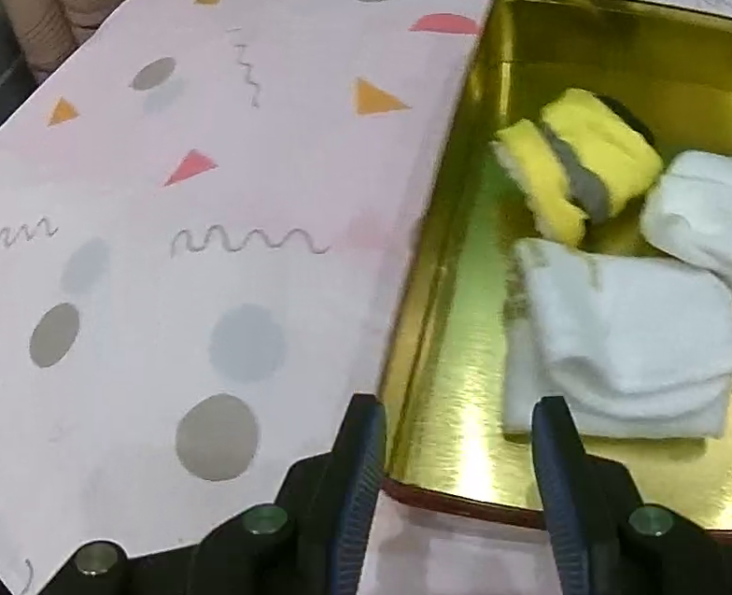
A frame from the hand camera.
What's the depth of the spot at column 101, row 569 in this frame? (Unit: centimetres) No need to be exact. approximately 7 centimetres
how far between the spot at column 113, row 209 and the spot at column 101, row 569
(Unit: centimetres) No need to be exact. approximately 23 centimetres
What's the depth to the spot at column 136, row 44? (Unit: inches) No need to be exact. approximately 14 inches
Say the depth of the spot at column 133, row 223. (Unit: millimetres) approximately 260 millimetres
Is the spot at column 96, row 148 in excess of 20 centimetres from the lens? yes
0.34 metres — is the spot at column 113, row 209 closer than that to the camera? yes
